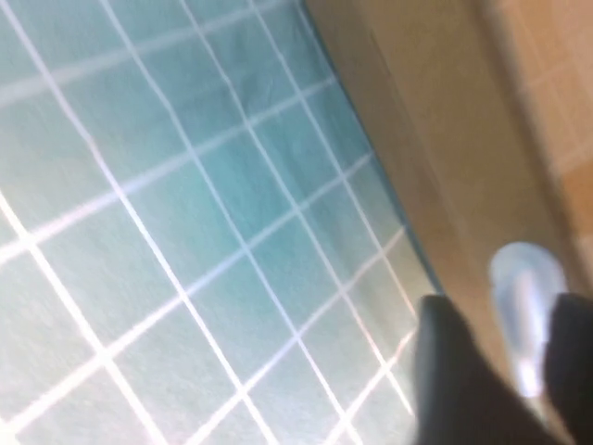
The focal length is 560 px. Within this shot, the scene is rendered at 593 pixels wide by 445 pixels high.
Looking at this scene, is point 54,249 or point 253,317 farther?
point 253,317

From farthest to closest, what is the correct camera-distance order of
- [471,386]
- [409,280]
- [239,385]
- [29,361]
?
1. [409,280]
2. [239,385]
3. [29,361]
4. [471,386]

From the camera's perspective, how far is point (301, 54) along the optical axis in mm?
322

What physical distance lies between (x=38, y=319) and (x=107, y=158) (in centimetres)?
7.0

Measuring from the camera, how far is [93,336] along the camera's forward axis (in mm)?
211

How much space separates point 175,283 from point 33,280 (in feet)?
0.185

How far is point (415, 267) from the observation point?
34.6cm

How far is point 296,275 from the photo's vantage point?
0.282m

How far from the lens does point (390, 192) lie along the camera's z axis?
1.137ft

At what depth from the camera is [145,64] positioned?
0.253 metres

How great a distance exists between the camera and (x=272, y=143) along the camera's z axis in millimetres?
293

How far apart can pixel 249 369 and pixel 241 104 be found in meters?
0.131

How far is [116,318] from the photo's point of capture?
218 mm

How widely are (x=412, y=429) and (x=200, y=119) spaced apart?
22.5cm

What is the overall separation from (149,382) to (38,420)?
42 millimetres

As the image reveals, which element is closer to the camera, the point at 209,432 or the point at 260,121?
the point at 209,432

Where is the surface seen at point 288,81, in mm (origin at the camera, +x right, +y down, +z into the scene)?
(0, -82, 310)

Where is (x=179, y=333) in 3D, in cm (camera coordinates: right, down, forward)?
(-4.6, 4.4, 23.3)

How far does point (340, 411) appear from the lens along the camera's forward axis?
0.914 feet

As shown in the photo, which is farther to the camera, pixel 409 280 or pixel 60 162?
pixel 409 280

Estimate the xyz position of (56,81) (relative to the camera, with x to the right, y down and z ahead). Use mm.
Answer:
(-91, -58, 222)

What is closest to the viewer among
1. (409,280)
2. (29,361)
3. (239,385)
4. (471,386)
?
(471,386)

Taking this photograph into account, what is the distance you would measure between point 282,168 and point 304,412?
12.2 cm
